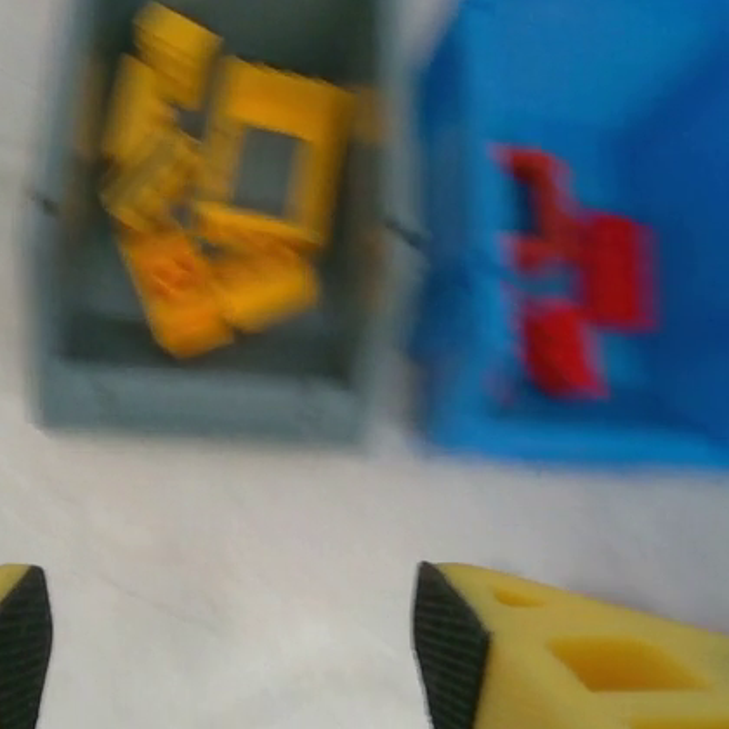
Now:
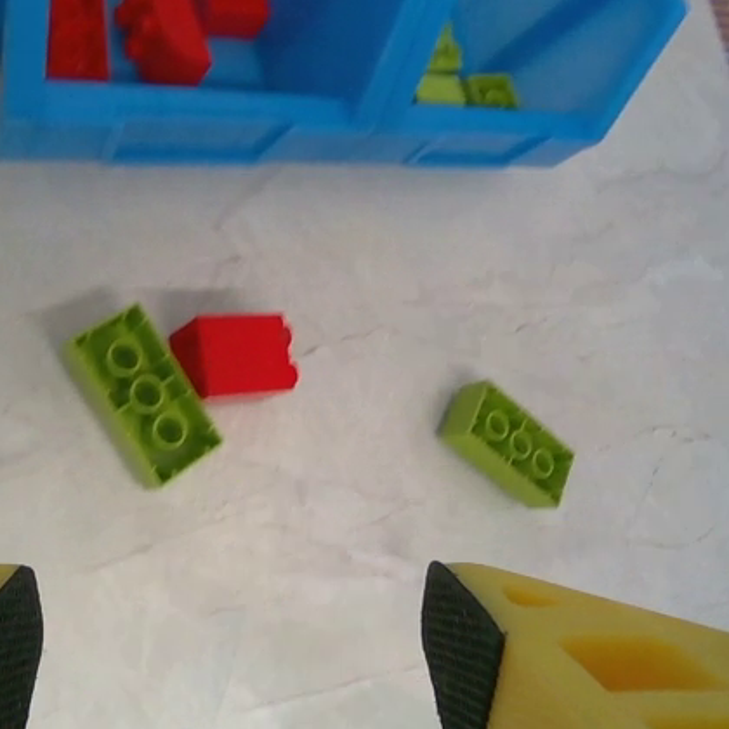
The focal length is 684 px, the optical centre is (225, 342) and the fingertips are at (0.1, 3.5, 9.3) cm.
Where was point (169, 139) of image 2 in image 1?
[566, 454]
